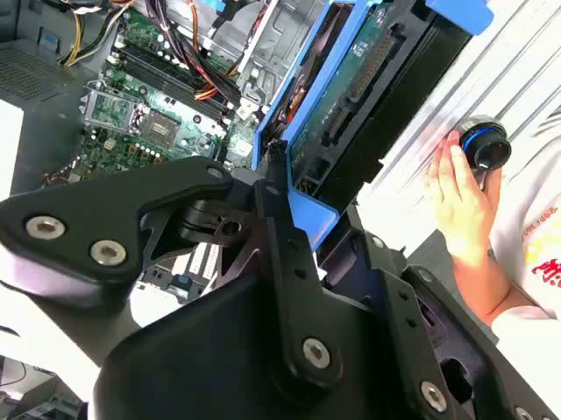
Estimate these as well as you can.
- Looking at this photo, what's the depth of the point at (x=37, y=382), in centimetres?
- I'd say 203.7 centimetres.
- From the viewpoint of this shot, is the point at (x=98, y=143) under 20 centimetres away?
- no
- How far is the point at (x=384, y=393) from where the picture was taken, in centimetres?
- It's about 7.1 centimetres away.
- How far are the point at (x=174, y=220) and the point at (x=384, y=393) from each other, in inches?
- 2.7 inches or so.
